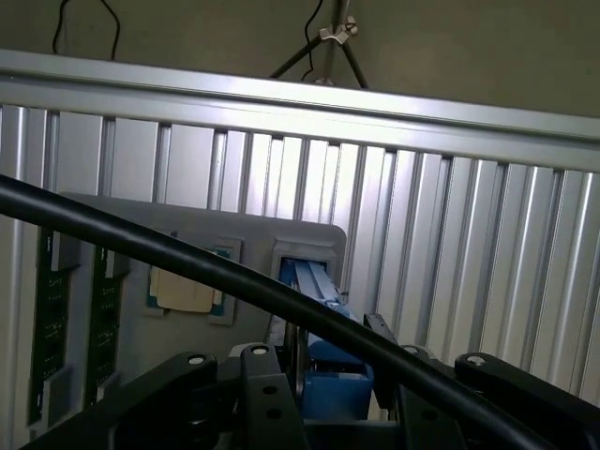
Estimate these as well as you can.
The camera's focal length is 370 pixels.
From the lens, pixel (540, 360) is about 10.6 inches away.
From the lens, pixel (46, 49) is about 41.7 inches away.
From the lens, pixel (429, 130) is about 10.2 inches away.
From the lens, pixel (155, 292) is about 9.7 inches away.
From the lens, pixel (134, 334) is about 10.3 inches away.
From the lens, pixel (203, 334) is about 10.2 inches away.
